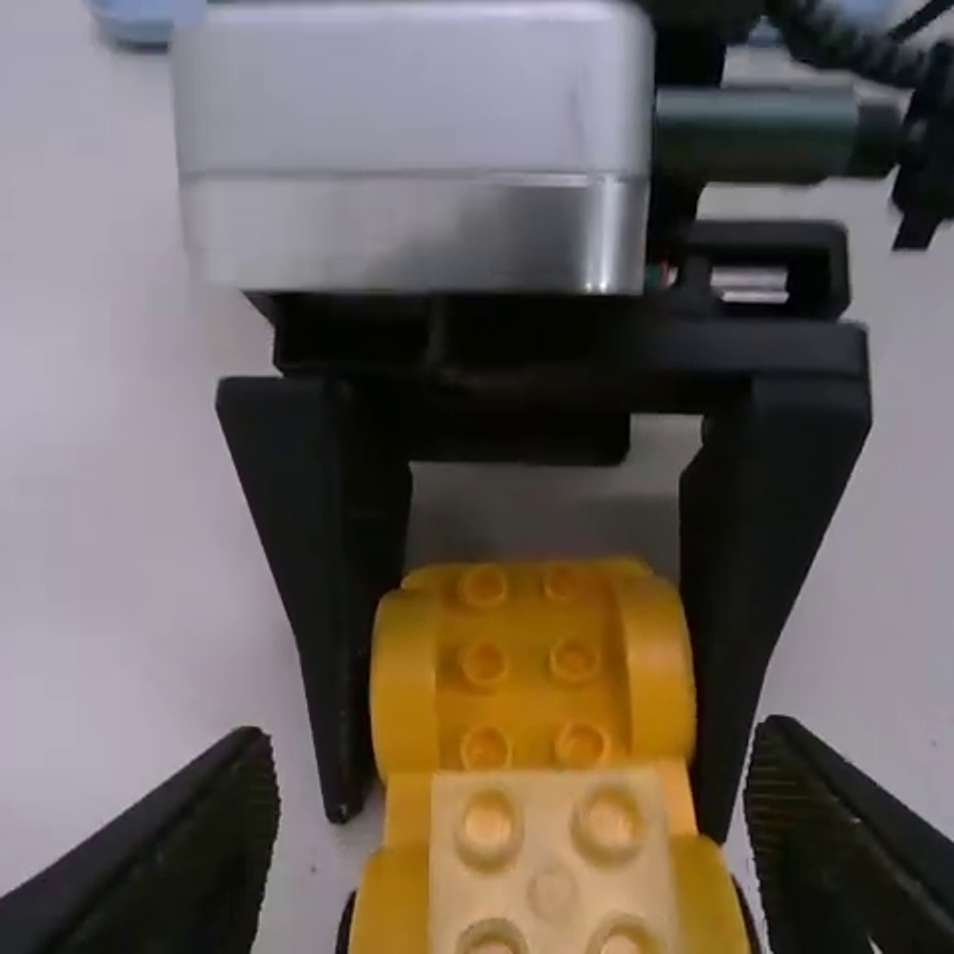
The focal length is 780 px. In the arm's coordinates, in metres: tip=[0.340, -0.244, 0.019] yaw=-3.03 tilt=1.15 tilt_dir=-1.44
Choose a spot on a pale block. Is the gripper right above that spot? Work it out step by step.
Pale block: pixel (551, 883)
Going straight down, the gripper lands at: (520, 800)
Gap right in the picture ≈ 0.004 m
Gap up in the picture ≈ -0.010 m
Picture right, in the arm's axes = (cos(yaw), sin(yaw)) = (cos(-3.03), sin(-3.03)) = (-0.994, -0.111)
Picture up, in the arm's axes = (-sin(yaw), cos(yaw)) = (0.111, -0.994)
Move = gap right * picture right + gap up * picture up = 0.004 * (-0.994, -0.111) + (-0.010) * (0.111, -0.994) = (-0.005, 0.009) m
Goal = tip + move = (0.340, -0.244) + (-0.005, 0.009) = (0.335, -0.235) m
Distance to move = sqrt((-0.005)^2 + 0.009^2) = 0.010 m
Lined up (within 0.02 m)? 0.010 < 0.02, so yes
